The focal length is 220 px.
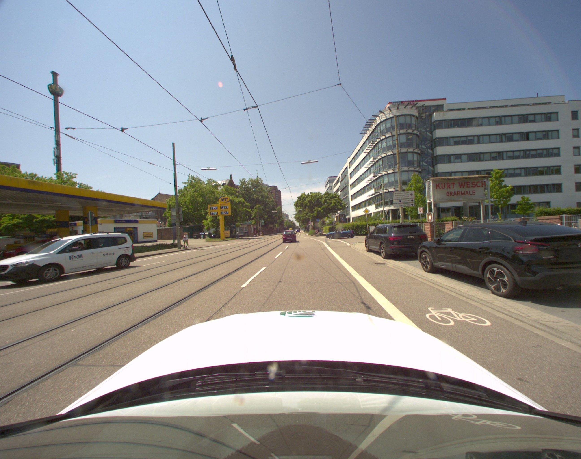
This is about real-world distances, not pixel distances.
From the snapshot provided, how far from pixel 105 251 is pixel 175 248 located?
52.6ft

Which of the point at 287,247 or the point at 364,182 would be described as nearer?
the point at 287,247

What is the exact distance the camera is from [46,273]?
816 cm

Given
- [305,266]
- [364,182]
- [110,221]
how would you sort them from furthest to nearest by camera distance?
[364,182] > [110,221] > [305,266]

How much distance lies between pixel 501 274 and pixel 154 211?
1296 inches

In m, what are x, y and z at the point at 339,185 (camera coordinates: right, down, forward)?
(16.47, -15.42, 79.24)

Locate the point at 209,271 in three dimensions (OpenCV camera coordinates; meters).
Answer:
(-3.46, 1.74, 8.81)

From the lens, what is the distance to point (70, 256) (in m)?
8.89

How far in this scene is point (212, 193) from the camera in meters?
69.3

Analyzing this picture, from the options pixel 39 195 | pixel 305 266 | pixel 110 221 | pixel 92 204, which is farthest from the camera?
pixel 110 221

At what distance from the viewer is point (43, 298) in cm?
591

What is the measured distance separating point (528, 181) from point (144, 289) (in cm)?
5604

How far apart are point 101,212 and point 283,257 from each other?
2931cm

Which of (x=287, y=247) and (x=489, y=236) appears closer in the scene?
(x=489, y=236)

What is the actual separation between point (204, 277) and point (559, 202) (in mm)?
58044

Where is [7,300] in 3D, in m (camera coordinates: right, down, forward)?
(-7.77, 1.95, 5.89)

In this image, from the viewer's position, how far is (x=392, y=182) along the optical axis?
42231 mm

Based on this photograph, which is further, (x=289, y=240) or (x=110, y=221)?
(x=110, y=221)

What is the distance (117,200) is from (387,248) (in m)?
24.4

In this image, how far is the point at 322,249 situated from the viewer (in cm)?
1653

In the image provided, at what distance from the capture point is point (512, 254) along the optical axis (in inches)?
168

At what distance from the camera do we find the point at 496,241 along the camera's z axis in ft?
15.4

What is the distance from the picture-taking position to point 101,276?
30.0 ft
